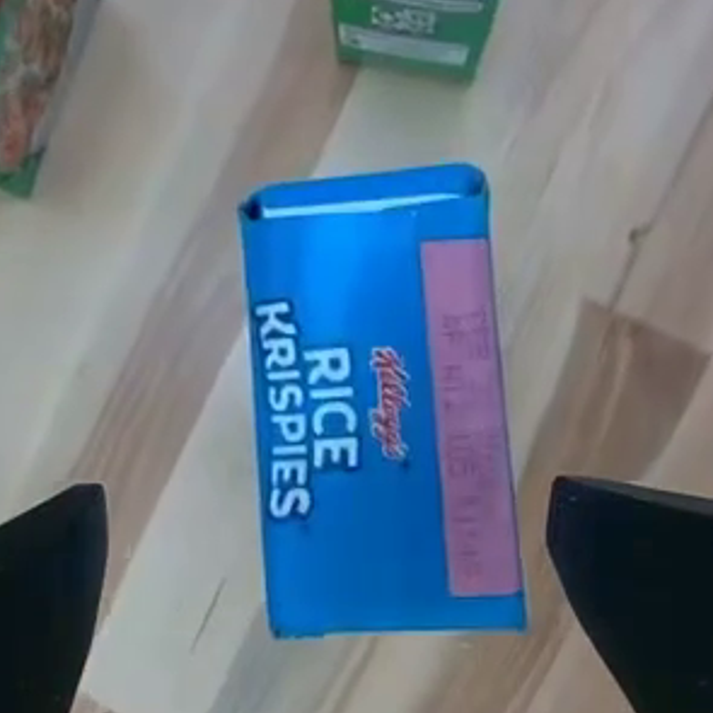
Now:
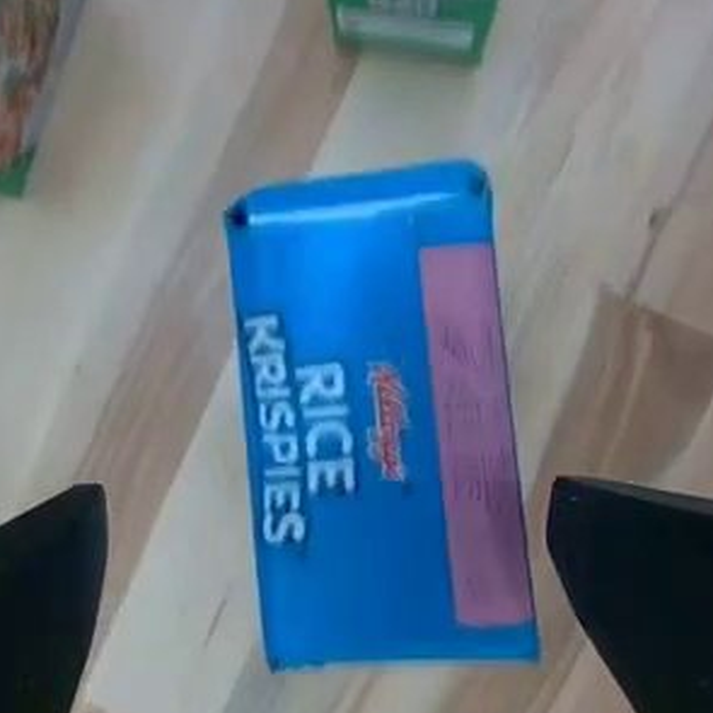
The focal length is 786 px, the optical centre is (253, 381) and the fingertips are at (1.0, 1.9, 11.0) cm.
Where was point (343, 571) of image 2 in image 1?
[345, 543]
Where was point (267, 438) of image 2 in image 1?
[275, 418]
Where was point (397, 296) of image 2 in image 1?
[400, 286]
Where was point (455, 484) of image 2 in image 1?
[451, 462]
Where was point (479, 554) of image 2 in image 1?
[472, 528]
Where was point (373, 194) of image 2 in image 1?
[379, 192]
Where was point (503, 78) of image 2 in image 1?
[496, 96]
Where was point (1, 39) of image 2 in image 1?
[18, 45]
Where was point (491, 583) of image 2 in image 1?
[483, 555]
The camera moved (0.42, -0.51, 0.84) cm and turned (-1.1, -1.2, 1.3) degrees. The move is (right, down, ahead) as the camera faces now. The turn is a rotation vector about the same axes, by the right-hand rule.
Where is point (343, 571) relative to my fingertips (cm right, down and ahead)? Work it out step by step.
Match in image 1: (345, 543)
Lens distortion: small
With the camera's turn undone = (345, 543) rotated by (1.1, 1.2, -1.3) degrees = (365, 525)
Parallax in y = 525 - 571 = -46 px
Pixels from centre = 525 - 381 = 144 px
Depth = (focal length · move down - pixels from centre · move ahead) / parallax = (786 · (-0.51) - 144 · 0.84) / (-46) = (-400.86 - 120.96) / (-46) = -521.82 / (-46) = 11.3 cm
Right of the camera = (x - centre x) · depth / focal length = (343 - 253) · 11.3 / 786 = 1.3 cm
Down from the camera = (y - centre y) · depth / focal length = (571 - 381) · 11.3 / 786 = 2.7 cm
Offset = (right, down, depth) - fingertips = (1.3, 2.7, 11.3) - (1.0, 1.9, 11.0) = (0.3, 0.8, 0.3) cm
Is that point where the fingertips would close? yes
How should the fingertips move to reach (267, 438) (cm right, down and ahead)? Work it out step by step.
Match in image 1: (275, 418)
Lens distortion: small
With the camera's turn undone = (275, 418) rotated by (1.1, 1.2, -1.3) degrees = (292, 402)
Parallax in y = 402 - 438 = -36 px
Pixels from centre = 402 - 381 = 21 px
Depth = (focal length · move down - pixels from centre · move ahead) / parallax = (786 · (-0.51) - 21 · 0.84) / (-36) = (-400.86 - 17.64) / (-36) = -418.5 / (-36) = 11.6 cm
Right of the camera = (x - centre x) · depth / focal length = (267 - 253) · 11.6 / 786 = 0.2 cm
Down from the camera = (y - centre y) · depth / focal length = (438 - 381) · 11.6 / 786 = 0.8 cm
Offset = (right, down, depth) - fingertips = (0.2, 0.8, 11.6) - (1.0, 1.9, 11.0) = (-0.8, -1.1, 0.6) cm
Is that point where the fingertips would close? maybe
